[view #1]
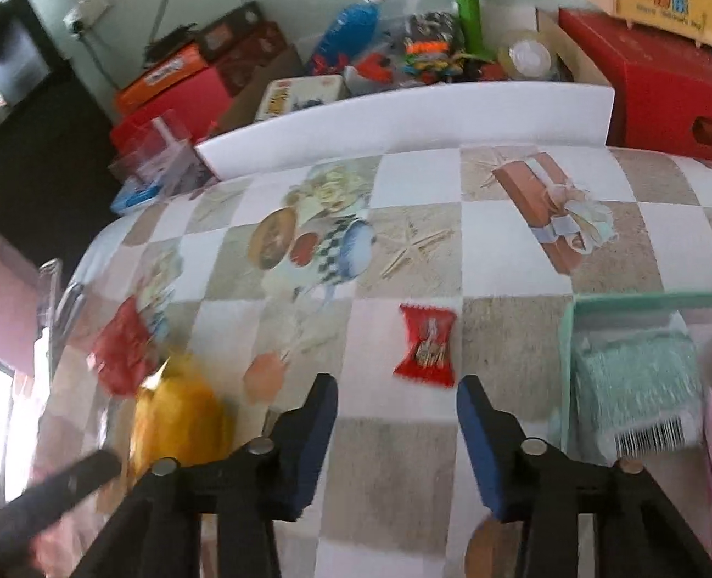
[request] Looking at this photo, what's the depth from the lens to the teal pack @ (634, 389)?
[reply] I'd estimate 3.7 inches.
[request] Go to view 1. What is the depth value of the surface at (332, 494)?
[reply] Roughly 5.6 inches.
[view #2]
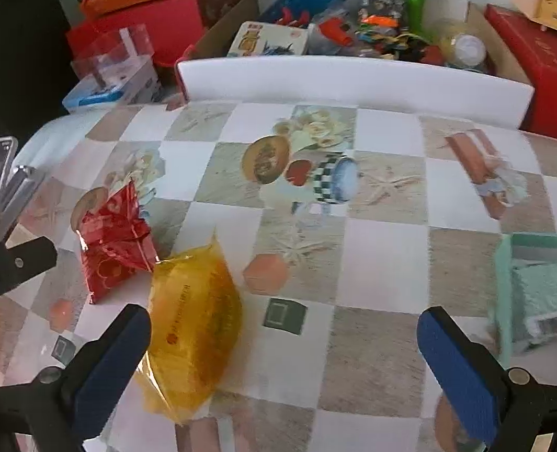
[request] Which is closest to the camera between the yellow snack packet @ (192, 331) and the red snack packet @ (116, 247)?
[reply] It's the yellow snack packet.
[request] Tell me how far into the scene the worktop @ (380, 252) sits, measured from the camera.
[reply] Estimated at 8.3 inches.
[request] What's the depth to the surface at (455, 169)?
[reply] I'd say 9.3 inches.
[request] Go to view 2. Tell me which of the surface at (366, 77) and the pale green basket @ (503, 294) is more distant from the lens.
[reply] The surface at (366, 77), it's more distant.
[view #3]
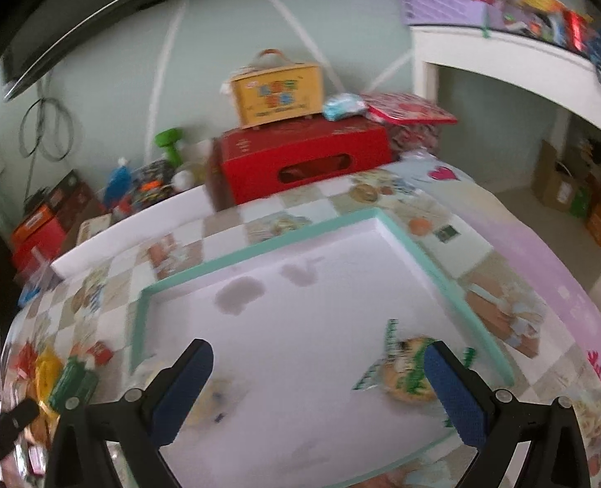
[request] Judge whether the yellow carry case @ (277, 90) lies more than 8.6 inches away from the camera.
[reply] yes
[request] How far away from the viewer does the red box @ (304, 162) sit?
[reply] Looks like 18.3 inches.
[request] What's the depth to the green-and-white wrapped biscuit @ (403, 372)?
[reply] 5.8 inches from the camera.
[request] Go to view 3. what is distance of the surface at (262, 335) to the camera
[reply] Roughly 8.5 inches.
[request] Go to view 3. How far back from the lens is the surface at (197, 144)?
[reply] Roughly 24.1 inches.
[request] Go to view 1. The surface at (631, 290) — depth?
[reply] Approximately 5.5 inches.
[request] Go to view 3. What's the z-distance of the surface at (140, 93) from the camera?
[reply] The surface at (140, 93) sits about 18.7 inches away.
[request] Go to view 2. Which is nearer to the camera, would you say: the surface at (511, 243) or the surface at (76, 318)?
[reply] The surface at (511, 243) is in front.
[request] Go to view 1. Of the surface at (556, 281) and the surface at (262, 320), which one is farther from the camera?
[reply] The surface at (262, 320) is more distant.
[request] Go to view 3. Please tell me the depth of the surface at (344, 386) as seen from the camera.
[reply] 6.7 inches, roughly.
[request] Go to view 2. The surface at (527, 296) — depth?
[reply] Its depth is about 5.9 inches.
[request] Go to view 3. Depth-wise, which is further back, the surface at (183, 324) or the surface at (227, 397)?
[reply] The surface at (183, 324) is the farther one.
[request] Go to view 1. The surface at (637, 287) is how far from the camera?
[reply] Depth: 5.4 inches.
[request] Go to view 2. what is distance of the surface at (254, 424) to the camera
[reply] The camera is 6.4 inches from the surface at (254, 424).
